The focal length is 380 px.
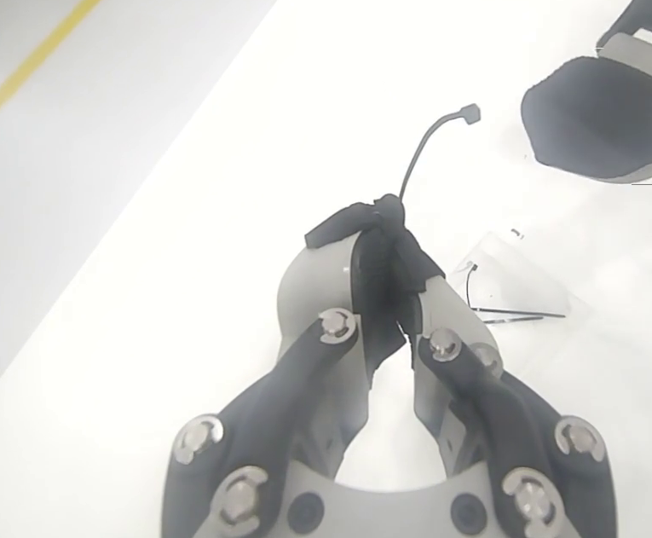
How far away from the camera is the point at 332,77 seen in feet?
1.396

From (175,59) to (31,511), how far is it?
1602 mm

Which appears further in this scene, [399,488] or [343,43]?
[343,43]

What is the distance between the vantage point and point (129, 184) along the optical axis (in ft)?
4.824

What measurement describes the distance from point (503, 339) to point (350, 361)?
0.244 metres

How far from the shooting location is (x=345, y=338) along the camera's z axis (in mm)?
90

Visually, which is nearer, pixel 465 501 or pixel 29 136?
pixel 465 501

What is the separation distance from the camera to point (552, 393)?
0.267m

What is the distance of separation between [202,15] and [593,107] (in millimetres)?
1878

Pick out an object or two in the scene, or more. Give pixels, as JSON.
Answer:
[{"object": "black zip tie", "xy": [419, 149]}, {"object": "flat clear plastic bag", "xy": [523, 275]}]

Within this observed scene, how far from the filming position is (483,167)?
0.334 metres

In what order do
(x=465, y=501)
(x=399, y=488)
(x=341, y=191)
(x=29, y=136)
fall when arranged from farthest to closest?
(x=29, y=136) > (x=341, y=191) > (x=399, y=488) > (x=465, y=501)

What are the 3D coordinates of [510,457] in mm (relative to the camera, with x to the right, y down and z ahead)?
(33, 33, 65)

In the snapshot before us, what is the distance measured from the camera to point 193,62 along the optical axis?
1535 mm

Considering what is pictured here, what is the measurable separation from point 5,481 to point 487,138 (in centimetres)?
54.3

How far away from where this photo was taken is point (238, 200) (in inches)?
16.46

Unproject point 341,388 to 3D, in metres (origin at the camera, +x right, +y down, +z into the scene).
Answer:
(0.004, 0.027, 0.090)

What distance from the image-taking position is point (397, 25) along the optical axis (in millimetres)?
417
